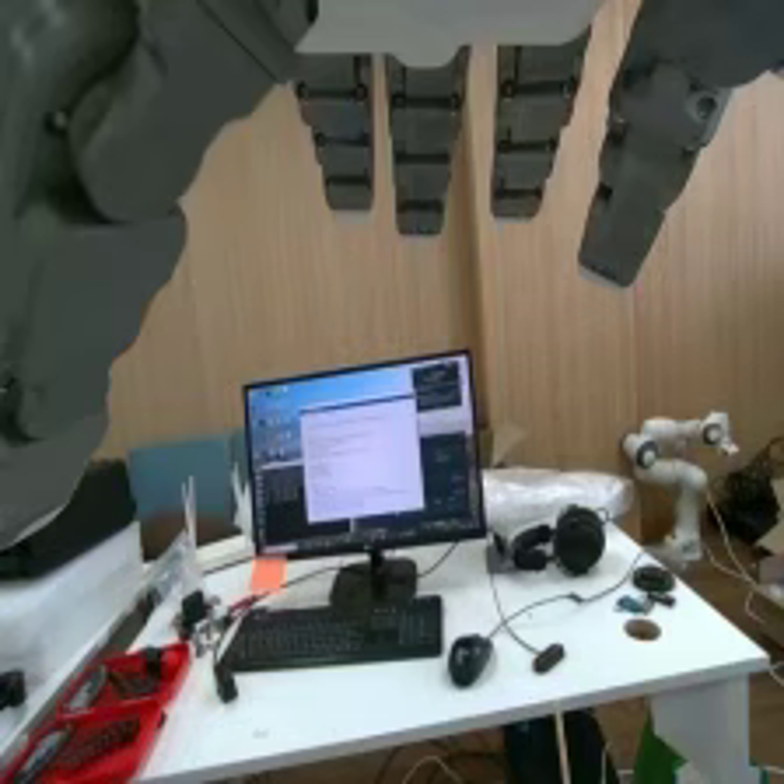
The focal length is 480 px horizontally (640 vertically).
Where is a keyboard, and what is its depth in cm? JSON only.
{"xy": [407, 631], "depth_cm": 91.7}
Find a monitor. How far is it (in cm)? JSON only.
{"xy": [372, 460], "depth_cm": 107.5}
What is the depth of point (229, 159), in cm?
256.3
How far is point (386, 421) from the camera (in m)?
1.07
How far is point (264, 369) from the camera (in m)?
2.67
